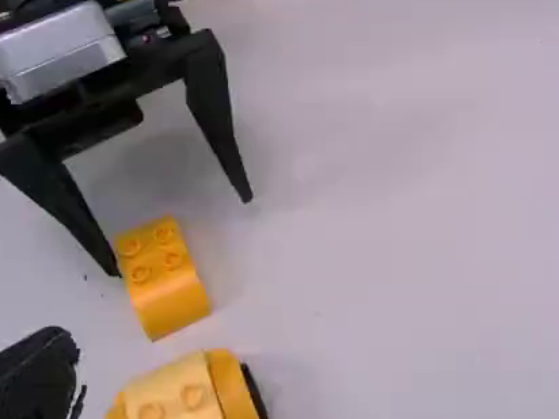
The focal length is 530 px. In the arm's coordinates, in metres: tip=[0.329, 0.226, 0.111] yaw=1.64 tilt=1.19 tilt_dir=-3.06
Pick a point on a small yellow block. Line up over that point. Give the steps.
Small yellow block: at (164, 285)
Where the gripper would land: below the picture
Gap right in the picture ≈ -0.082 m
Gap up in the picture ≈ 0.085 m
Picture right, in the arm's axes = (cos(yaw), sin(yaw)) = (cos(1.64), sin(1.64)) = (-0.069, 0.998)
Picture up, in the arm's axes = (-sin(yaw), cos(yaw)) = (-0.998, -0.069)
Move = gap right × picture right + gap up × picture up = -0.082 × (-0.069, 0.998) + 0.085 × (-0.998, -0.069) = (-0.079, -0.088) m
New position = tip + move = (0.329, 0.226) + (-0.079, -0.088) = (0.250, 0.138) m
Distance to move = √((-0.079)² + (-0.088)²) = 0.118 m
Lined up already (within 0.02 m)? 0.118 ≥ 0.02, so no
